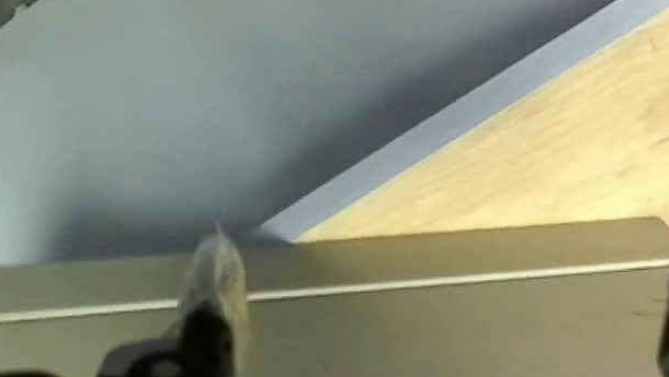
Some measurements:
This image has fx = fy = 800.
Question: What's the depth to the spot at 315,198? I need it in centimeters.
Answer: 41.1 centimeters

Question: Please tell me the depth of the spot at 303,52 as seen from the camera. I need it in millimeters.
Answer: 566 millimeters

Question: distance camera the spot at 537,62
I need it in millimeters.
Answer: 389 millimeters

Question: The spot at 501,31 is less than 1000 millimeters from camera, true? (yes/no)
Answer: yes

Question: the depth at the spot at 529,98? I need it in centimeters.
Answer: 38.1 centimeters

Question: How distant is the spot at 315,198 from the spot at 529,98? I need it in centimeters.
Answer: 11.5 centimeters

